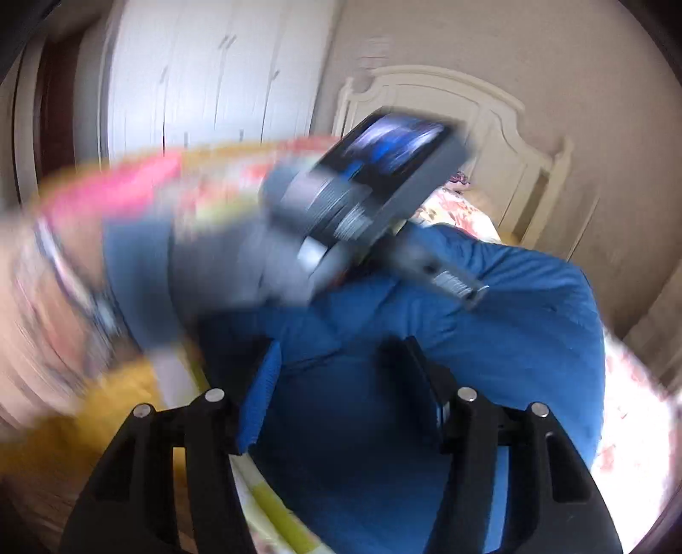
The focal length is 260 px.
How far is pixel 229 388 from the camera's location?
7.8 centimetres

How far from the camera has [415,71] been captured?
41.96 inches

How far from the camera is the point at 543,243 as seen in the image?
0.902 m

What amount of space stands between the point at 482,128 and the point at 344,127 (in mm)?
991

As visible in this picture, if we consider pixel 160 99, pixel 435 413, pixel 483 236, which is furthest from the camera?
pixel 160 99

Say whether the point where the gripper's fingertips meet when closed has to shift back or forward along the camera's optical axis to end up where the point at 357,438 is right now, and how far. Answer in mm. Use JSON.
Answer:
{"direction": "back", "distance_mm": 37}

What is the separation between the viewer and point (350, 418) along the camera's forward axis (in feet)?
0.327

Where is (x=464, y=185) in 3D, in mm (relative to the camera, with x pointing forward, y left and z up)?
(974, -523, 406)

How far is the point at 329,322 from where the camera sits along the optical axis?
0.134 metres

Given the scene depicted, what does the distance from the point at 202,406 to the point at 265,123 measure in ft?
6.959

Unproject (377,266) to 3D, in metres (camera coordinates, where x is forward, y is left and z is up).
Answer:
(0.150, -0.021, 0.009)

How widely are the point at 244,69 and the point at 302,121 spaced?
68.4 centimetres

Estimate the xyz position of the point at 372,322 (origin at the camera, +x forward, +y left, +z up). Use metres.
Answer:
(0.138, -0.017, -0.022)

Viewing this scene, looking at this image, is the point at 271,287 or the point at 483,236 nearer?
the point at 271,287

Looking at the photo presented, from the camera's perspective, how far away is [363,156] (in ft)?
0.398

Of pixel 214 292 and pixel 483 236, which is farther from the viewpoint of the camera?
pixel 483 236

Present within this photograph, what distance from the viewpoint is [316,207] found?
0.114 metres

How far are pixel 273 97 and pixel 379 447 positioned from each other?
2.155 m

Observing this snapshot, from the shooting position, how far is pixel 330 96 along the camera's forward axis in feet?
5.446

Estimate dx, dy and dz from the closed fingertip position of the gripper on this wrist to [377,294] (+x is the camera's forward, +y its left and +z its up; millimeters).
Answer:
(17, -20, 29)

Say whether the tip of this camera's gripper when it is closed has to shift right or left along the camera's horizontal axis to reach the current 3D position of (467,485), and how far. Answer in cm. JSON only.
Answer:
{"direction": "right", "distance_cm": 2.7}

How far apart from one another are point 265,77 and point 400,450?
2.132 m

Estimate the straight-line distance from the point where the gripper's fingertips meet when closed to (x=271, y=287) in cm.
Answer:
5.0

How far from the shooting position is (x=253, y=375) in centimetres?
8.5

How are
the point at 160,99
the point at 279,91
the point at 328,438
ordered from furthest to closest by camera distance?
the point at 279,91
the point at 160,99
the point at 328,438

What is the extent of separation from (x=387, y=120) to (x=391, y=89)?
154.3 cm

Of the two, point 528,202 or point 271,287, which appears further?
point 528,202
